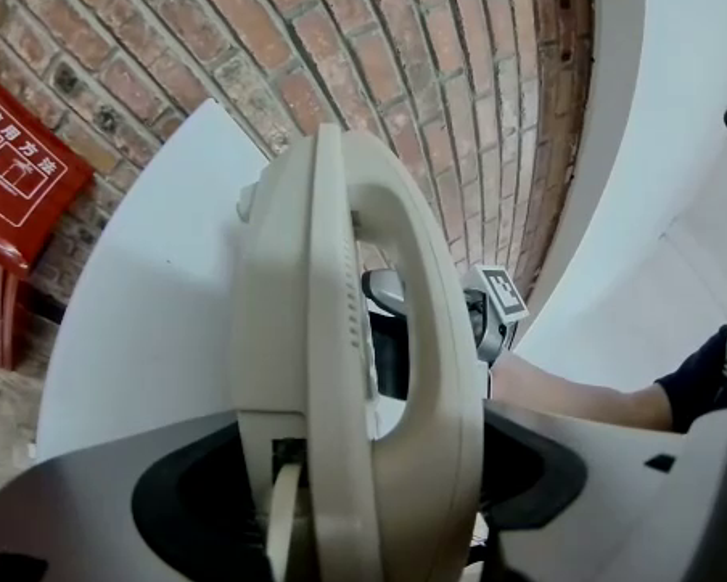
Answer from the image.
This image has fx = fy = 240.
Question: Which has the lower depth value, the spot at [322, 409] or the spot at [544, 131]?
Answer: the spot at [322, 409]

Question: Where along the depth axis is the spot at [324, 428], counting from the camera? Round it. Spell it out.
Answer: six centimetres

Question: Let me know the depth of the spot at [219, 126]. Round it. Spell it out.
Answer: twenty-three centimetres

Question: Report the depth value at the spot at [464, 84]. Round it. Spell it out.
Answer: thirty-two centimetres

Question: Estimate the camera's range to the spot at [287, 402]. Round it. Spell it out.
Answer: seven centimetres

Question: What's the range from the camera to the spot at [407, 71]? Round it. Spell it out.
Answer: twenty-nine centimetres

